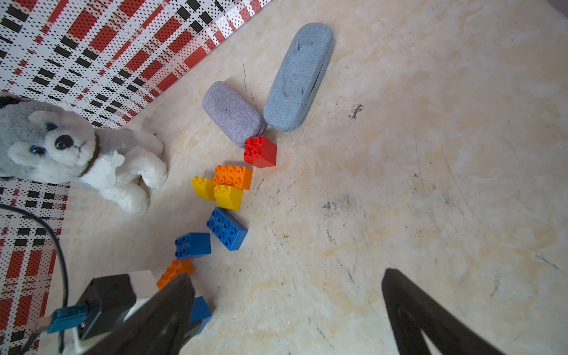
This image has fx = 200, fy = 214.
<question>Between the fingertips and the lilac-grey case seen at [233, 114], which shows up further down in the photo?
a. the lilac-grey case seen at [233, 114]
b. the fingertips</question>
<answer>b.</answer>
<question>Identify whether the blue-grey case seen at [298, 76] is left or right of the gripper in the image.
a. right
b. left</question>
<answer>a.</answer>
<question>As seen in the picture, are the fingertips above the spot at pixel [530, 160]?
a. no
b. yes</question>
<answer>a.</answer>
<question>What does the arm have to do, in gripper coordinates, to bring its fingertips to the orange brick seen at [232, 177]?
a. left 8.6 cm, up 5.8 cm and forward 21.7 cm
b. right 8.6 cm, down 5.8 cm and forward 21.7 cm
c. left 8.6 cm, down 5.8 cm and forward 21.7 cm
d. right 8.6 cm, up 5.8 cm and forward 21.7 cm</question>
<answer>c.</answer>
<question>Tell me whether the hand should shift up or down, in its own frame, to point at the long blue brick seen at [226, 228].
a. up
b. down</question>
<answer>b.</answer>
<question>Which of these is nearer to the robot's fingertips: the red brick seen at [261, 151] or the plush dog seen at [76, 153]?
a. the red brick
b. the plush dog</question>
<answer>a.</answer>
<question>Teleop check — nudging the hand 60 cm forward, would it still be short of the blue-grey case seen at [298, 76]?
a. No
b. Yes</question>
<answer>a.</answer>
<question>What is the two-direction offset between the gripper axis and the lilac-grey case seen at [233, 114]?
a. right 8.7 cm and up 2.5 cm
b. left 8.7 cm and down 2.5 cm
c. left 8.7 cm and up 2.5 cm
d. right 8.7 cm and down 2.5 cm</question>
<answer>c.</answer>
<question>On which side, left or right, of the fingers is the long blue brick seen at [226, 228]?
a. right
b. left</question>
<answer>b.</answer>
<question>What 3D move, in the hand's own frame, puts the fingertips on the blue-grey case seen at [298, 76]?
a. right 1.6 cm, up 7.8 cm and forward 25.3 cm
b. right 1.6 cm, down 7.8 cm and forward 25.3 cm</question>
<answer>a.</answer>
